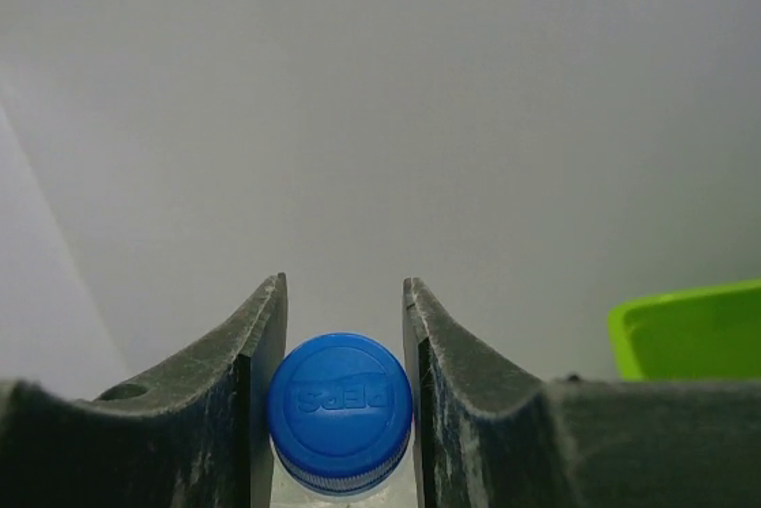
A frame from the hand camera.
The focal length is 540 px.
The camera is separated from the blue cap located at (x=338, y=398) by 110 mm.
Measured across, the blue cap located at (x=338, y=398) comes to 29 mm.
